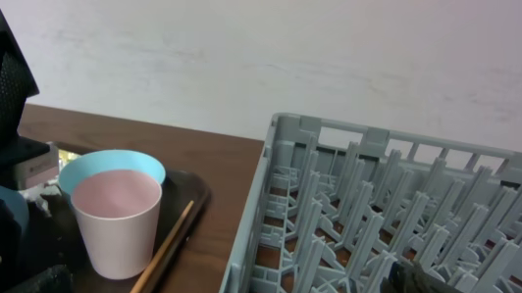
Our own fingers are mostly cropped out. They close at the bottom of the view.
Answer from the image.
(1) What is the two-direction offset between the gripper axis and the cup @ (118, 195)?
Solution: left 4.0 inches, down 2.9 inches
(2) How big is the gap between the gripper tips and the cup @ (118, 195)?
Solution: 9.2 inches
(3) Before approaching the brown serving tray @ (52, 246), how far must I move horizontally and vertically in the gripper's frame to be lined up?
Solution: left 6.9 inches, down 5.1 inches
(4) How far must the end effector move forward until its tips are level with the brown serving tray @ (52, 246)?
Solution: 7.5 inches
